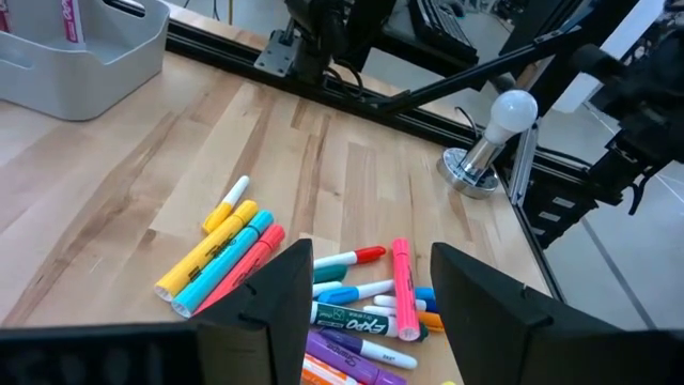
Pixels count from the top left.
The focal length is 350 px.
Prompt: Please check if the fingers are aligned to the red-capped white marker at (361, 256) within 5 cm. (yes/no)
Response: No

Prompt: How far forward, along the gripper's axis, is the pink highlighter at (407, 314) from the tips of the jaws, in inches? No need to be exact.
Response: 6

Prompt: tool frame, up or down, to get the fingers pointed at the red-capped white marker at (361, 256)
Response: down

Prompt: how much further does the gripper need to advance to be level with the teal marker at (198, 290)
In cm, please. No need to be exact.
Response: 12

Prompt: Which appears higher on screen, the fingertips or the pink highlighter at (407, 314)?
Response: The fingertips

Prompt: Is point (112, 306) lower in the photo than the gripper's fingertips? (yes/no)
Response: Yes

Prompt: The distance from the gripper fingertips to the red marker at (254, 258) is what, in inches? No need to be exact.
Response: 8

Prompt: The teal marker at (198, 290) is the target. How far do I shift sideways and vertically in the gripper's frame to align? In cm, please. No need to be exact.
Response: left 12, down 10

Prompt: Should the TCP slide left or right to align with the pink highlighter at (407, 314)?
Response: right

